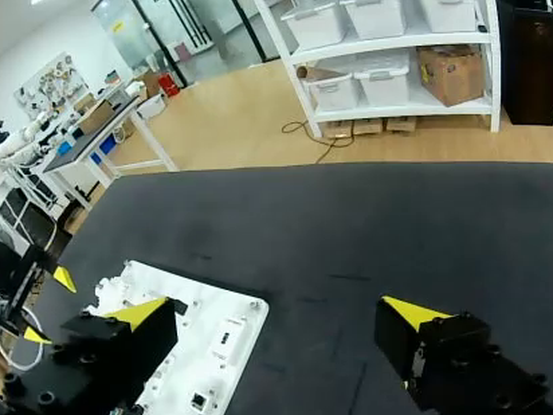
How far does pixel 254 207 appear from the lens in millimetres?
427

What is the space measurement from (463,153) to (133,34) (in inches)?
162.36

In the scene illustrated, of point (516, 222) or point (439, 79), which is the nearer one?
point (516, 222)

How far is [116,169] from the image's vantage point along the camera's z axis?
247.8cm

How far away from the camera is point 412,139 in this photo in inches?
53.86

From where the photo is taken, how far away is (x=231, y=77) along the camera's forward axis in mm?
3259

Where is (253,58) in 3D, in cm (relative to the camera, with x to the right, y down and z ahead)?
(-29.5, -177.6, 305.8)

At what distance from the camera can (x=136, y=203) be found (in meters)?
0.608

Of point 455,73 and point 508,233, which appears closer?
point 508,233

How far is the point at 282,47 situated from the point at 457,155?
1040 millimetres

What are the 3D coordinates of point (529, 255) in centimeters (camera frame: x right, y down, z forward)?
(25.7, 5.1, 20.1)

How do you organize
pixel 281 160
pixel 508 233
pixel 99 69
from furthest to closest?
1. pixel 99 69
2. pixel 281 160
3. pixel 508 233

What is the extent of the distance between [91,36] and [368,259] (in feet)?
15.053

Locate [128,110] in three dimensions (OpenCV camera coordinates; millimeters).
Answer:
(-1007, -647, 1656)

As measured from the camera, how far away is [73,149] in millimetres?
1660

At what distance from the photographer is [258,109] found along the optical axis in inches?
90.63

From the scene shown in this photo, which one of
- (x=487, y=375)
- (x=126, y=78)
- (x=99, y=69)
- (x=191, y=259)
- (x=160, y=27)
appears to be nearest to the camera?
(x=487, y=375)

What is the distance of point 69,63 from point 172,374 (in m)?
4.244

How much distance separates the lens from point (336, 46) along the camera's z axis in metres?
1.222

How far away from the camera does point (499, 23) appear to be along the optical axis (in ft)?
2.628

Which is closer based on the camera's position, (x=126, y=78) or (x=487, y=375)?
(x=487, y=375)

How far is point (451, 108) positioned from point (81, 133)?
2.548m

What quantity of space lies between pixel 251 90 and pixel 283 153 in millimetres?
1282
